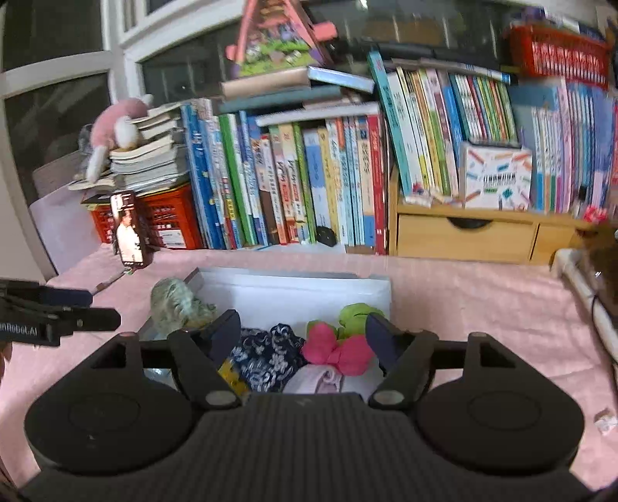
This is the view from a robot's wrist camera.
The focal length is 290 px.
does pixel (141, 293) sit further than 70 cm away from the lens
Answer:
No.
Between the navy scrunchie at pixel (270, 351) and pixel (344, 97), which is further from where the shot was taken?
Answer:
Pixel (344, 97).
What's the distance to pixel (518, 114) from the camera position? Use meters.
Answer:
0.335 m.
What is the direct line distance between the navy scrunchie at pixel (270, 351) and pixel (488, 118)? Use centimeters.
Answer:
46.3 cm.
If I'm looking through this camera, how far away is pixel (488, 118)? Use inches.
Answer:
14.4 in.
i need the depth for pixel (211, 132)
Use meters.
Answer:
0.456 m.
